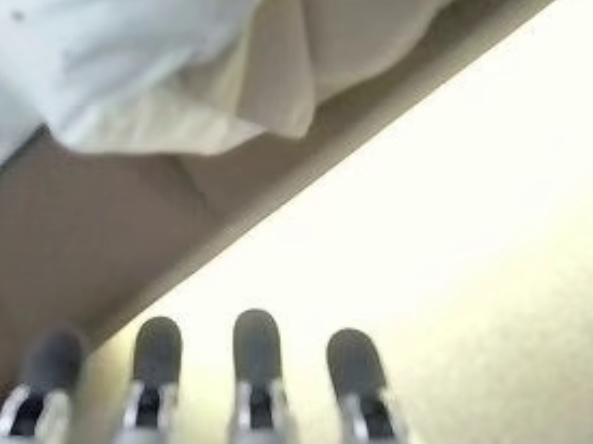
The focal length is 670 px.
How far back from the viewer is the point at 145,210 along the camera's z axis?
0.471 m

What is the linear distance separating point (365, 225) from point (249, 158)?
0.510 ft

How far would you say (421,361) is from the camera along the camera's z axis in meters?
0.547

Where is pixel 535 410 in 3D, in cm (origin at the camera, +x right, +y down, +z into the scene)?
(17.2, 13.9, 51.9)

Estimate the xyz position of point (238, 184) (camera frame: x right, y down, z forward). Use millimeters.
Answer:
(-40, -26, 448)

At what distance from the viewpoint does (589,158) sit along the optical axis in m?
0.528

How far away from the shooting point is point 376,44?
1.327 feet

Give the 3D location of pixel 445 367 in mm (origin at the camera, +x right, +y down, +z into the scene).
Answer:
(113, 114, 542)

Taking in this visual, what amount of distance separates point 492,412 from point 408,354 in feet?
0.237

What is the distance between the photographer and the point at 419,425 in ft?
1.779

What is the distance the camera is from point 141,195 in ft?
1.546

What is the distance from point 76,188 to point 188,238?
9.9 centimetres

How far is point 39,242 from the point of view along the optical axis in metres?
0.499

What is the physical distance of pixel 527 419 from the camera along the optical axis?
51.9 centimetres

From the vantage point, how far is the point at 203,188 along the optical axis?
0.455 meters

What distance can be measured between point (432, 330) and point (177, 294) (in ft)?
0.674

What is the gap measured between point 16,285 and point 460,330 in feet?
1.138
